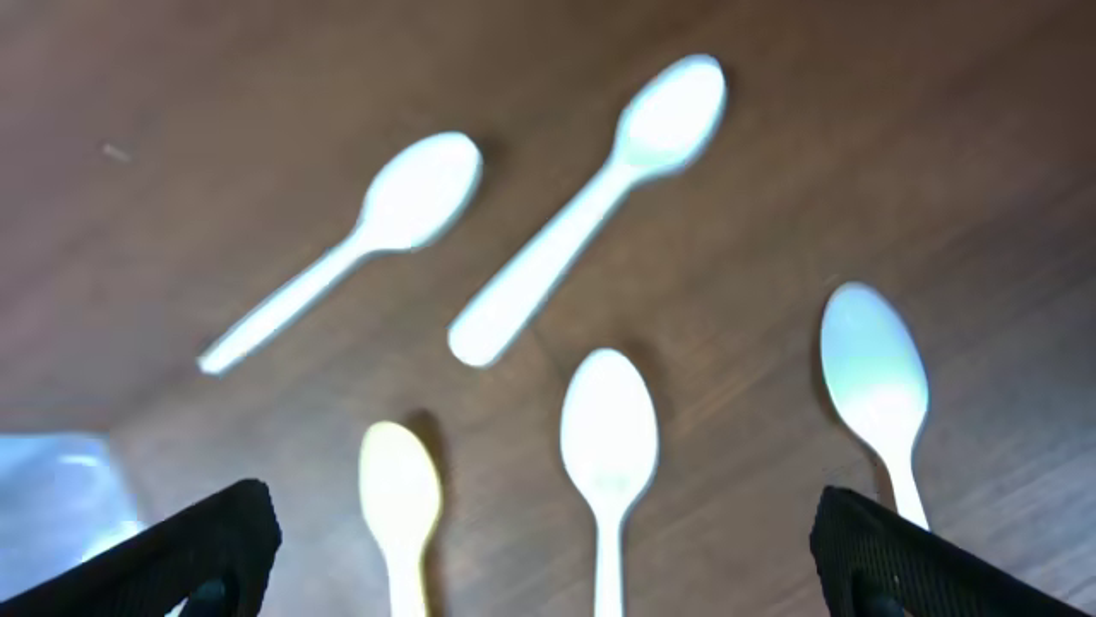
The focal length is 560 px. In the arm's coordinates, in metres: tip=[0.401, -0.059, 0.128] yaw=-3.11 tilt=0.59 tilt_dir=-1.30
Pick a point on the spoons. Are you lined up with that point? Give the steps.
Spoons: pixel (610, 427)
Spot straight below the gripper: (595, 437)
Gap right in the picture: about 0.006 m
Gap up in the picture: about 0.004 m
Picture right, in the arm's axes = (cos(yaw), sin(yaw)) = (cos(-3.11), sin(-3.11)) = (-1.000, -0.032)
Picture up, in the arm's axes = (-sin(yaw), cos(yaw)) = (0.032, -1.000)
Move = gap right * picture right + gap up * picture up = 0.006 * (-1.000, -0.032) + 0.004 * (0.032, -1.000) = (-0.006, -0.004) m
Target = tip + move = (0.401, -0.059) + (-0.006, -0.004) = (0.395, -0.063) m
Length of the move = sqrt((-0.006)^2 + (-0.004)^2) = 0.007 m
Lined up (within 0.02 m)? 0.007 < 0.02, so yes
